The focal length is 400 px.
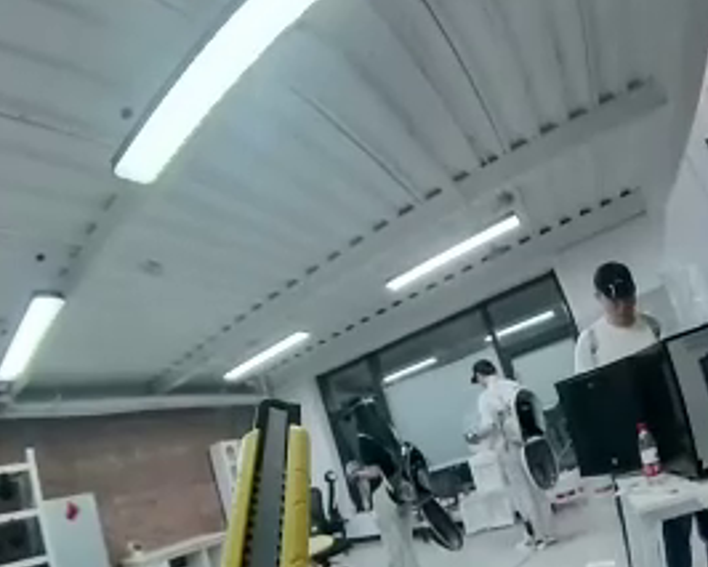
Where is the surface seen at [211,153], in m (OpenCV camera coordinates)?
(-0.750, -0.759, 2.245)

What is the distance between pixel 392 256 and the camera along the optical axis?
4.137m

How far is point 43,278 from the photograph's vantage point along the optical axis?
7.544ft

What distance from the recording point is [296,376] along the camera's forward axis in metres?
5.807

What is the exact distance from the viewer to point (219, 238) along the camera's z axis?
114.57 inches

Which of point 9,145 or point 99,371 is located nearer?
point 9,145

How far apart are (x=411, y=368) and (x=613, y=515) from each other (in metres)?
2.945

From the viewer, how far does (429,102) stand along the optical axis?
2.507m

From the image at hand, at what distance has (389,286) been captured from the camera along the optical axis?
147.16 inches

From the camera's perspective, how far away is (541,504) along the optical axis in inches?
117.83

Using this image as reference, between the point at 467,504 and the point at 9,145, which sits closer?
the point at 9,145

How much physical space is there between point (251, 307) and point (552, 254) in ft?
10.933

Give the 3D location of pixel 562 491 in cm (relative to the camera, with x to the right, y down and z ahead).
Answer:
(226.2, 192.7, 371.1)

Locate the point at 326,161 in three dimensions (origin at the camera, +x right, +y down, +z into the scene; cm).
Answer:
(-15.8, -76.9, 266.2)

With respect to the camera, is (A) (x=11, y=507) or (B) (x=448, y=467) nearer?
(A) (x=11, y=507)

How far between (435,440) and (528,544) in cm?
211.0

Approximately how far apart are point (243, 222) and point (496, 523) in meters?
3.787

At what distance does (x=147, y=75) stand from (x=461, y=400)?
15.075ft

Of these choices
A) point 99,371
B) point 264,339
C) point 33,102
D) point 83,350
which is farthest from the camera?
point 264,339

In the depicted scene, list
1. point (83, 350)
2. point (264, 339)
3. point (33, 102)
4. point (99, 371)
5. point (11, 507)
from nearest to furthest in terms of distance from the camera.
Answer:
point (33, 102) → point (11, 507) → point (83, 350) → point (99, 371) → point (264, 339)

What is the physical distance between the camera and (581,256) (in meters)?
4.536

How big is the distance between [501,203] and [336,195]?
1.637 meters

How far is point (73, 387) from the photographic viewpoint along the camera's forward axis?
12.406ft
